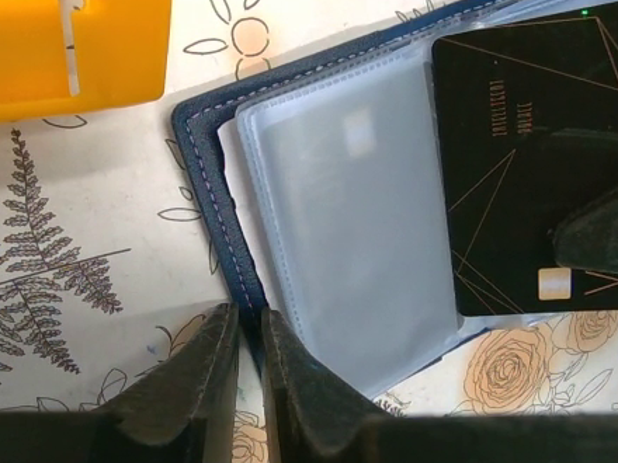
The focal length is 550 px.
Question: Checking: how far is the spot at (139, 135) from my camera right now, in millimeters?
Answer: 127 millimeters

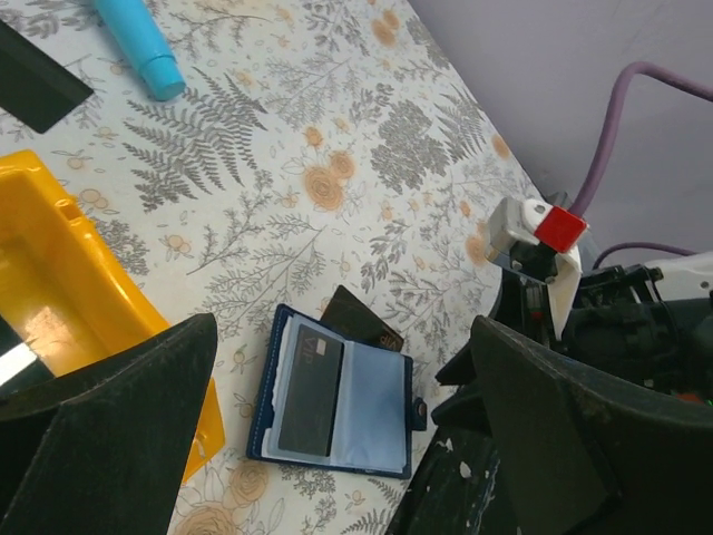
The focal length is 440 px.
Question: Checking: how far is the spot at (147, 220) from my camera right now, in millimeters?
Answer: 301 millimeters

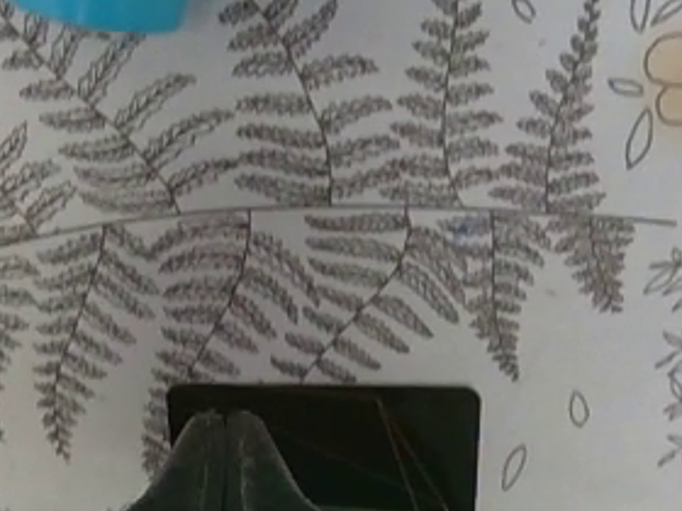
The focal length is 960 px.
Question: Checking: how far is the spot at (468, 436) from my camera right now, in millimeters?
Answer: 166 millimeters

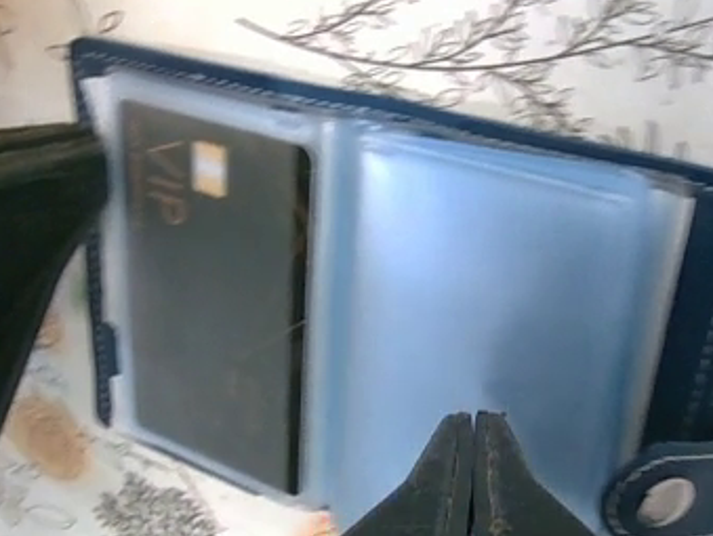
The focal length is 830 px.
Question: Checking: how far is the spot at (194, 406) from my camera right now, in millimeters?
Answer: 210 millimeters

